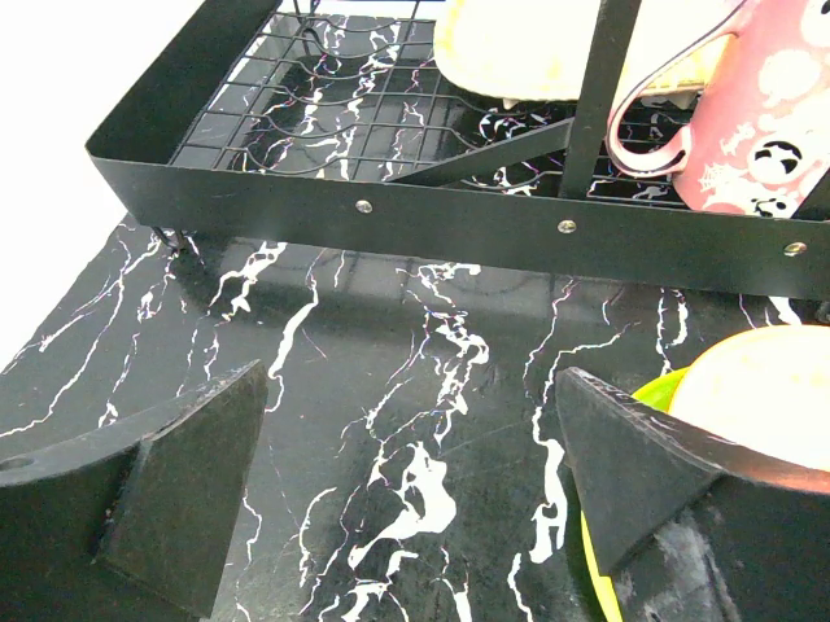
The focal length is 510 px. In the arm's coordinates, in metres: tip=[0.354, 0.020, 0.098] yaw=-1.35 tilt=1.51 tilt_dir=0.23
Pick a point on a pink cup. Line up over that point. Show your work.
Pink cup: pixel (750, 154)
Spot straight below the gripper: (425, 481)
Error right in the image ≈ 0.149 m
Error up in the image ≈ 0.120 m
Image right, in the arm's axes = (cos(yaw), sin(yaw)) = (cos(-1.35), sin(-1.35)) = (0.219, -0.976)
Image up, in the arm's axes = (-sin(yaw), cos(yaw)) = (0.976, 0.219)
Move = error right × image right + error up × image up = 0.149 × (0.219, -0.976) + 0.120 × (0.976, 0.219) = (0.150, -0.119) m
New position = tip + move = (0.354, 0.020) + (0.150, -0.119) = (0.504, -0.099) m
Length of the move = √(0.150² + (-0.119)²) = 0.191 m
Lined up to begin with (within 0.02 m)? 0.191 ≥ 0.02, so no
